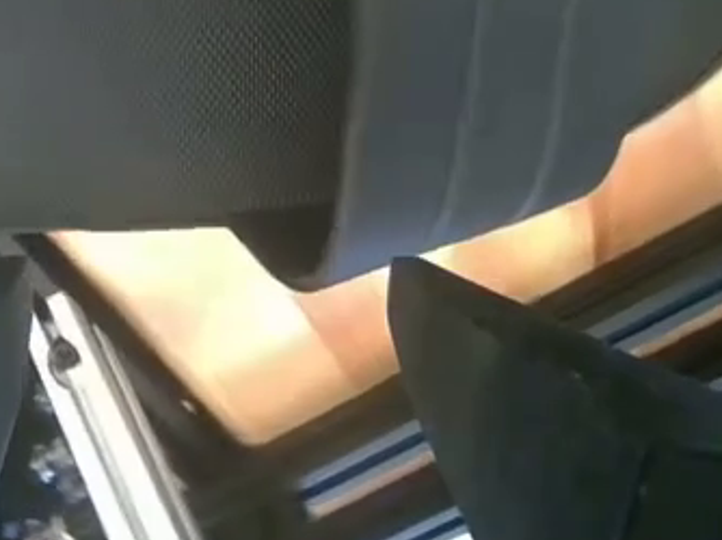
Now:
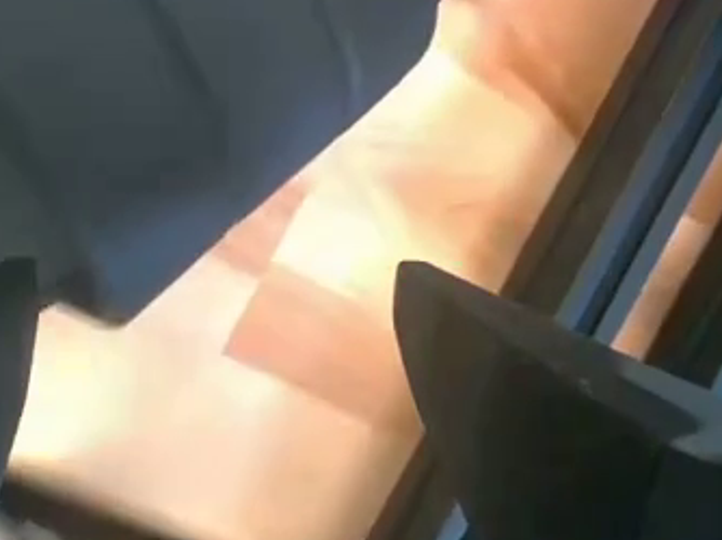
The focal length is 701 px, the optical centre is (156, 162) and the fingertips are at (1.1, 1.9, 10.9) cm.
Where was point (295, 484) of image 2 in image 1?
[271, 377]
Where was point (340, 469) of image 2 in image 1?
[305, 379]
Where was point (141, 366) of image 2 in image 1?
[221, 265]
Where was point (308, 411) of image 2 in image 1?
[308, 340]
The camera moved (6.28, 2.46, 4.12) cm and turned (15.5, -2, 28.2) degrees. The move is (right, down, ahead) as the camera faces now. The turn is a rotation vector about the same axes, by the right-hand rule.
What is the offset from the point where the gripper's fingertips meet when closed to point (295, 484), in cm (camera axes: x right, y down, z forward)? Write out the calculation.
In image 1: (271, 377)
Lens distortion: small
Without the rotation = (271, 377) rotated by (-15.5, 2, -28.2) degrees = (459, 502)
Shift in x = 459 - 295 = 164 px
Pixels from centre = 459 - 156 = 303 px
Depth = (focal length * move right - pixels from centre * move ahead) / shift = (701 * 6.28 - 303 * 4.12) / 164 = (4402.28 - 1248.36) / 164 = 3153.92 / 164 = 19.2 cm
Right of the camera = (x - centre x) * depth / focal length = (295 - 156) * 19.2 / 701 = 3.8 cm
Down from the camera = (y - centre y) * depth / focal length = (484 - 162) * 19.2 / 701 = 8.8 cm
From the fingertips = (right, down, depth) - fingertips = (3.8, 8.8, 19.2) - (1.1, 1.9, 10.9) = (2.7, 6.9, 8.3) cm
Between the fingers? no
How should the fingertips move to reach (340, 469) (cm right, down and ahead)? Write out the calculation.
In image 1: (305, 379)
Lens distortion: small
Without the rotation = (305, 379) rotated by (-15.5, 2, -28.2) degrees = (494, 485)
Shift in x = 494 - 340 = 154 px
Pixels from centre = 494 - 156 = 338 px
Depth = (focal length * move right - pixels from centre * move ahead) / shift = (701 * 6.28 - 338 * 4.12) / 154 = (4402.28 - 1392.56) / 154 = 3009.72 / 154 = 19.5 cm
Right of the camera = (x - centre x) * depth / focal length = (340 - 156) * 19.5 / 701 = 5.1 cm
Down from the camera = (y - centre y) * depth / focal length = (469 - 162) * 19.5 / 701 = 8.5 cm
From the fingertips = (right, down, depth) - fingertips = (5.1, 8.5, 19.5) - (1.1, 1.9, 10.9) = (4.0, 6.6, 8.6) cm
Between the fingers? no
